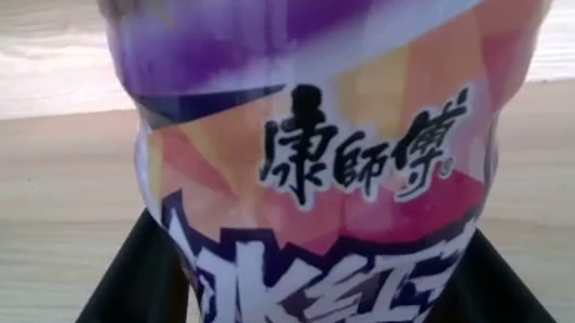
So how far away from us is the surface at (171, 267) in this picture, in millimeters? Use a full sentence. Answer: In this image, the depth of the surface at (171, 267) is roughly 90 millimeters.
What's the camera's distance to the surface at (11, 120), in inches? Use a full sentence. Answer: The camera is separated from the surface at (11, 120) by 21.4 inches.
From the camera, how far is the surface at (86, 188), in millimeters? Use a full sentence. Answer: Seen from the camera, the surface at (86, 188) lies at a depth of 364 millimeters.
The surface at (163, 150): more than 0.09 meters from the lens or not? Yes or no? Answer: No.
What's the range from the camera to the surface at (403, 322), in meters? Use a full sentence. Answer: The surface at (403, 322) appears at a camera distance of 0.077 meters.
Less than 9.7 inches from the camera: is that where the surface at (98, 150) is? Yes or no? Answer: No.
